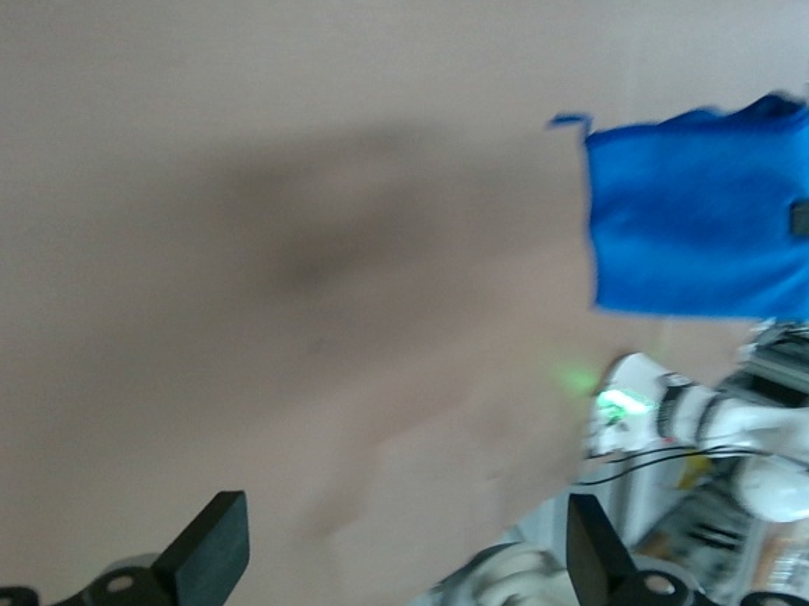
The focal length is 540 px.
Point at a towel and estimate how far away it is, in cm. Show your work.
Location: (704, 210)
Edges: (698, 109), (714, 316)
Apparent span = sqrt((714 - 698)**2 + (316 - 109)**2) = 208 px
Real span ~ 15.1 cm
Depth = focal length * real span / apparent span = 540 * 15.1 / 208 = 39.2 cm
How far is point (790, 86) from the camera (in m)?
1.229
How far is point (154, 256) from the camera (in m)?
0.494
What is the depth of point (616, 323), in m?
1.040
